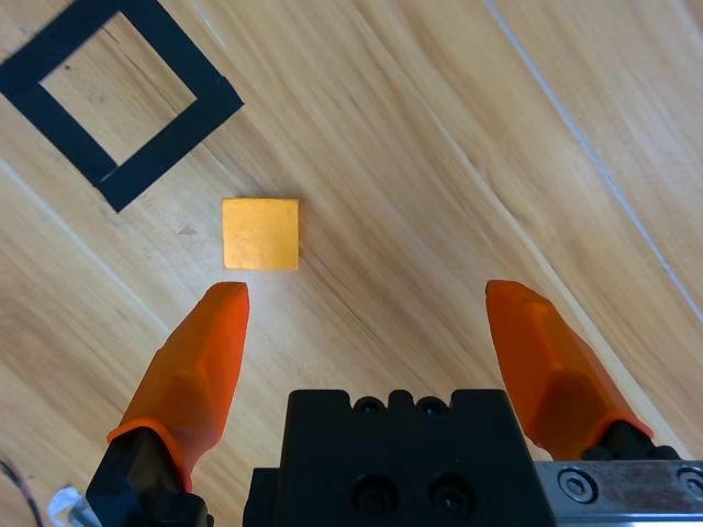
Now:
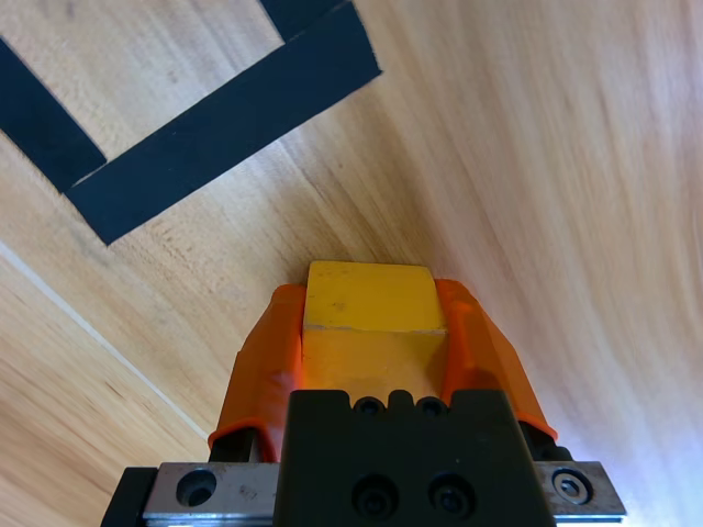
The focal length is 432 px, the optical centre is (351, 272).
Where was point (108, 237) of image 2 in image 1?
[118, 208]
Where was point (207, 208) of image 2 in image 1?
[169, 183]
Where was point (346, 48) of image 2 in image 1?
[225, 96]
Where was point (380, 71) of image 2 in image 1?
[243, 103]
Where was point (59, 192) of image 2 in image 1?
[93, 186]
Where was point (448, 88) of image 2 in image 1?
[277, 105]
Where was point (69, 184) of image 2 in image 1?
[98, 181]
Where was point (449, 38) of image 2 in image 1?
[271, 84]
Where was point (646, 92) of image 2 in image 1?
[372, 92]
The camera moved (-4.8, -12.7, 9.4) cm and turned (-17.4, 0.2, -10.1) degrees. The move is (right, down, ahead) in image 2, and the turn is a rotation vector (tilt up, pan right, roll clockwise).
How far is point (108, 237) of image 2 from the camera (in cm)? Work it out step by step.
Match in image 1: (118, 208)
Lens distortion: small
Corrected for the turn = (118, 208) rotated by (17.4, -0.2, 10.1) degrees = (118, 16)
Shift in y = 16 − 237 = -221 px
Pixels from centre = 16 − 272 = -256 px
Depth = (focal length × move down − pixels from centre × move ahead) / shift = (432 × (-12.7) − (-256) × 9.4) / (-221) = (-5486.4 − (-2406.4)) / (-221) = -3080 / (-221) = 13.9 cm
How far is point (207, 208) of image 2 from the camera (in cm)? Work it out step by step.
Match in image 1: (169, 183)
Lens distortion: small
Corrected for the turn = (169, 183) rotated by (17.4, -0.2, 10.1) degrees = (176, -5)
Shift in y = -5 − 208 = -213 px
Pixels from centre = -5 − 272 = -277 px
Depth = (focal length × move down − pixels from centre × move ahead) / shift = (432 × (-12.7) − (-277) × 9.4) / (-213) = (-5486.4 − (-2603.8)) / (-213) = -2882.6 / (-213) = 13.5 cm
